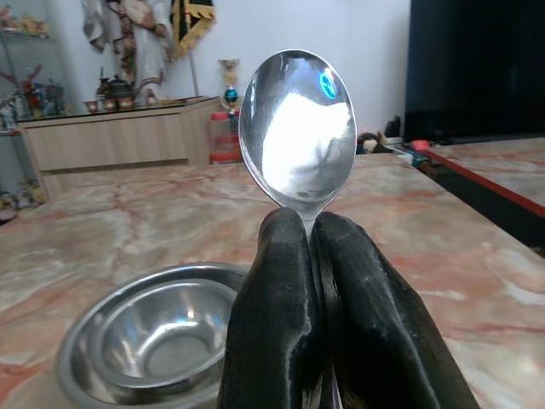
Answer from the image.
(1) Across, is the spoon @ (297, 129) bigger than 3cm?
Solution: Yes.
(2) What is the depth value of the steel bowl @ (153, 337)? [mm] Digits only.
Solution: 285
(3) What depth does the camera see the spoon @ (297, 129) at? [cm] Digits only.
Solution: 11.9
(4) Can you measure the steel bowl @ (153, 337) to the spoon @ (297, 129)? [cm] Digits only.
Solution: 24.2
